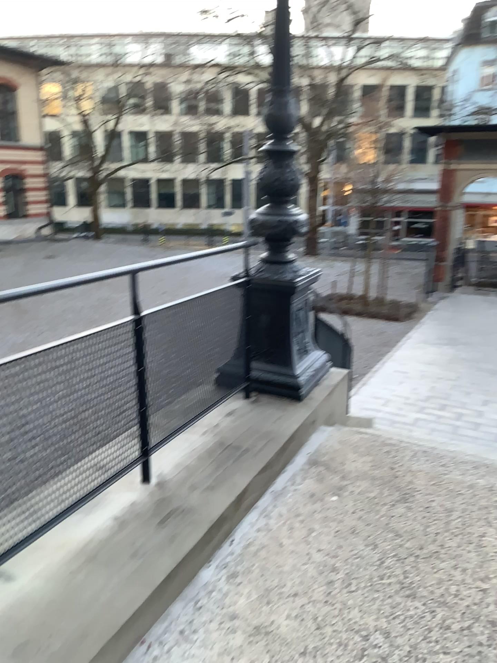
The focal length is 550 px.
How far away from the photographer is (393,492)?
2.77 meters

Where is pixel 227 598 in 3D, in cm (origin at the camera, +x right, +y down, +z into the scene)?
(-7, 103, 207)

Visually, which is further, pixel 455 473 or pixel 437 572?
pixel 455 473

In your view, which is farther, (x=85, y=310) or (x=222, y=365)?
(x=222, y=365)

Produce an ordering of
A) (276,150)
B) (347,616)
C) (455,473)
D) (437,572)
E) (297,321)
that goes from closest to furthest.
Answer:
(347,616) → (437,572) → (455,473) → (276,150) → (297,321)

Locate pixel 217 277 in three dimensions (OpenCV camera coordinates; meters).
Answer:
(-0.17, -0.26, 3.04)

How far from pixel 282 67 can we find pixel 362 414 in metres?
2.43

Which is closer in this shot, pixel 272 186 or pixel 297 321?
pixel 272 186

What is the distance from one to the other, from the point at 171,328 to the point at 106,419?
570 millimetres

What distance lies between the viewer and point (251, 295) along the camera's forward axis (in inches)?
139

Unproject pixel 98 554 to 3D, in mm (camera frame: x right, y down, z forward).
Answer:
(-567, 875, 2086)

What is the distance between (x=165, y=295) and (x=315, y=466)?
1279mm

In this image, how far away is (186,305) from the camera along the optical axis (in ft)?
9.10

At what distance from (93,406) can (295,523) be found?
3.53ft

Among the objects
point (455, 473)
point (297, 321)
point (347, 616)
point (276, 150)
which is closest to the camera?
point (347, 616)

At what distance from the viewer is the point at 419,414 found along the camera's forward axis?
4086mm

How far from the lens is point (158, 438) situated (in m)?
2.68

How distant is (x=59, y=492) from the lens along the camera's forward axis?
208 centimetres

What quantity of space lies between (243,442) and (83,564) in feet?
3.67

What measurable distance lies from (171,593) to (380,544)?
928mm

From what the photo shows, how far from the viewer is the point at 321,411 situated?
12.3 feet

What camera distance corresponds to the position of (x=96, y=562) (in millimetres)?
2045

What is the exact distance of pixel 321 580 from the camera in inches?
85.1
